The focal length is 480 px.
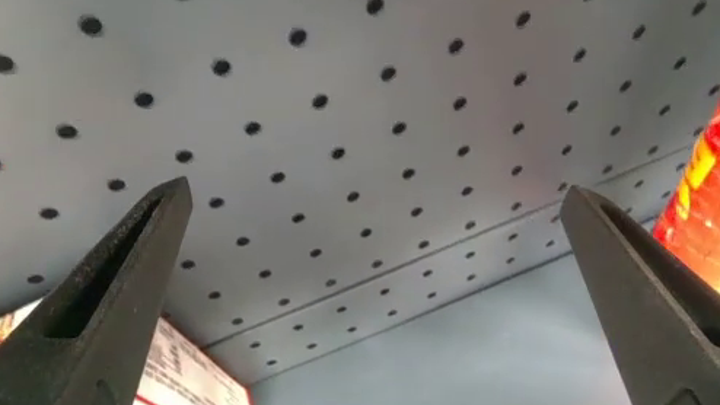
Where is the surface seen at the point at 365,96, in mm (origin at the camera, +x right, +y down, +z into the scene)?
(2, -37, 169)

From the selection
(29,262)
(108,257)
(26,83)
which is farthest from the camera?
(29,262)

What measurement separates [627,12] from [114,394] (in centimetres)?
20.5

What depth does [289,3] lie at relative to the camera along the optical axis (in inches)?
5.43

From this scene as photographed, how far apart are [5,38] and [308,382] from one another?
8.47 inches

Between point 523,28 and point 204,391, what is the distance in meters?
0.19

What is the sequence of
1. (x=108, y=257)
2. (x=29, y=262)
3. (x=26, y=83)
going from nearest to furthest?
1. (x=108, y=257)
2. (x=26, y=83)
3. (x=29, y=262)

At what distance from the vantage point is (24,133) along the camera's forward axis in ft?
0.43

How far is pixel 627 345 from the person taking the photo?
0.10 m

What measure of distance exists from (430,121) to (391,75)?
0.03 meters

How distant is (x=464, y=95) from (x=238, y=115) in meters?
0.08

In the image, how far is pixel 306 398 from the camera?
261 millimetres

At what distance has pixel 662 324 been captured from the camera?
87mm

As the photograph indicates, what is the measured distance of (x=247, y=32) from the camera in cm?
13.9

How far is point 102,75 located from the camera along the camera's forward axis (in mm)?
131

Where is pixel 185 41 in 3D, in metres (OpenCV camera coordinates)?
(-0.048, -0.045, 0.134)

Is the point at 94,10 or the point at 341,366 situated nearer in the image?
the point at 94,10

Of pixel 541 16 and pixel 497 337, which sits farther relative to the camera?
pixel 497 337

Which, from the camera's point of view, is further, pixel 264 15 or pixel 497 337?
pixel 497 337

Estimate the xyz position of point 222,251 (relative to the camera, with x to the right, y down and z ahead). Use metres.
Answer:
(-0.056, 0.020, 0.194)

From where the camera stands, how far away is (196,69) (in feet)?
0.46

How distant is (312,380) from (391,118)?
0.532ft

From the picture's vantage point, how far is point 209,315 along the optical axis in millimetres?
218
